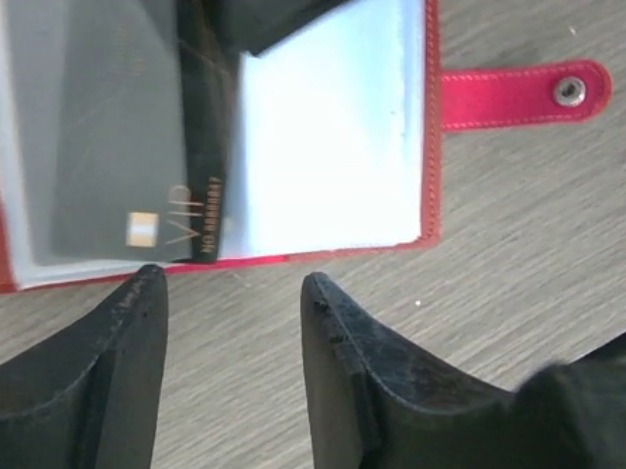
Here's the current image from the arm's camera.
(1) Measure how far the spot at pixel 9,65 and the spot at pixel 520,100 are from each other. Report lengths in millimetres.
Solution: 176 mm
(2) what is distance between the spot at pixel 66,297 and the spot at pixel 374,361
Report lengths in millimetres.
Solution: 141 mm
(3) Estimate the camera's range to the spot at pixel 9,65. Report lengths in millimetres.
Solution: 171 mm
